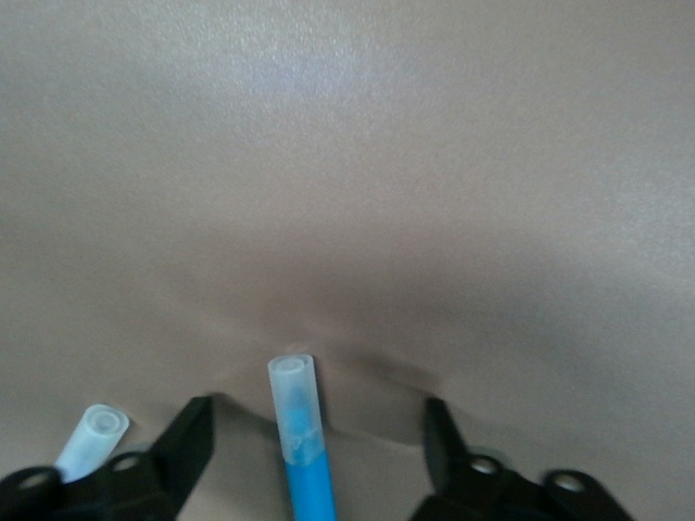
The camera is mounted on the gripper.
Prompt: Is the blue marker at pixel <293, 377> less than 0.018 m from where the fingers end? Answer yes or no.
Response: No.

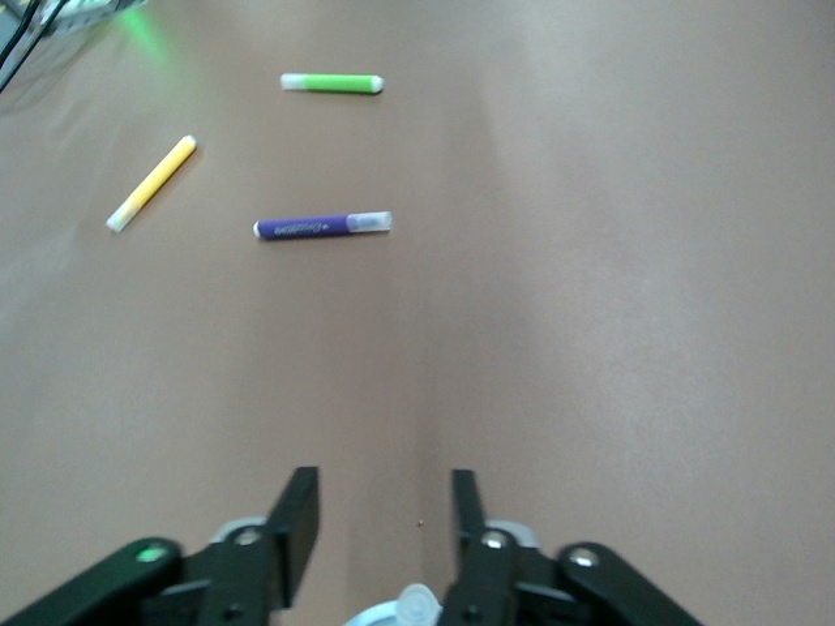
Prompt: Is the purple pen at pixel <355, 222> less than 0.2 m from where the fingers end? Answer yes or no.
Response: No.

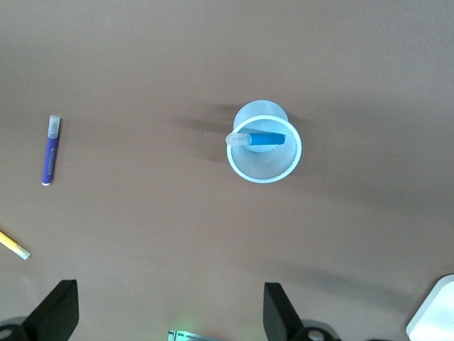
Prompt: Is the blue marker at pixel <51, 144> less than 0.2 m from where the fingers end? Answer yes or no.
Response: No.

